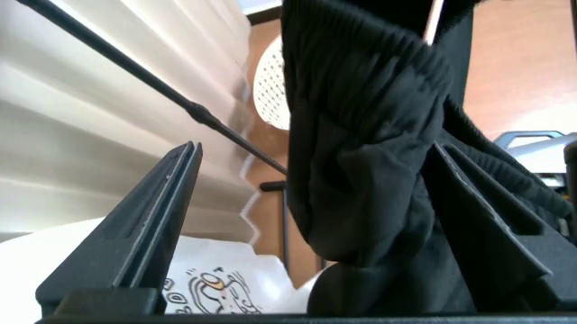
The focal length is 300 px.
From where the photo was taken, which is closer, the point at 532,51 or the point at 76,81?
the point at 76,81

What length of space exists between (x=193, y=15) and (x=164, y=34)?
0.235 m

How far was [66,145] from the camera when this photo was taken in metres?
0.577

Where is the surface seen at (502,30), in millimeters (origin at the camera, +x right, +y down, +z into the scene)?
(927, -559, 1245)

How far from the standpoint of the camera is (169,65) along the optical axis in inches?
36.80

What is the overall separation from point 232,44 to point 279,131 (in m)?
0.487

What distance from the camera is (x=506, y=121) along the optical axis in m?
1.146

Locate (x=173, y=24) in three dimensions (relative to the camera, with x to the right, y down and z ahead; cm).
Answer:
(-37.4, -45.1, 96.9)

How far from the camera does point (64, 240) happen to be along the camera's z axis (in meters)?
0.477

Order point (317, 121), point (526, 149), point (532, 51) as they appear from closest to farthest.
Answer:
point (317, 121), point (526, 149), point (532, 51)

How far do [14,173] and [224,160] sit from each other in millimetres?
814

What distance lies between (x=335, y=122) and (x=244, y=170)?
136.1 centimetres

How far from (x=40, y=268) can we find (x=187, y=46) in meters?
0.849

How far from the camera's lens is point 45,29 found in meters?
0.566

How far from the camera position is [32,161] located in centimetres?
53.7

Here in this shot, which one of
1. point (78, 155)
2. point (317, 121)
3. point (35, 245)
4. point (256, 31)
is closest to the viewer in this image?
point (317, 121)

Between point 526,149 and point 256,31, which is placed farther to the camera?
point 256,31

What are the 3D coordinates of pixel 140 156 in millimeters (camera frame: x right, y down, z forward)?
(-369, -11, 740)

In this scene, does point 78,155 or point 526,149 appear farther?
point 526,149

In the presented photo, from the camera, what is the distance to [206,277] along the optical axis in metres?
0.606

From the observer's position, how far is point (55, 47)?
0.586 metres

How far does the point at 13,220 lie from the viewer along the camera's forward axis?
48.7 centimetres

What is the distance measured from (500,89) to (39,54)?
149.0cm
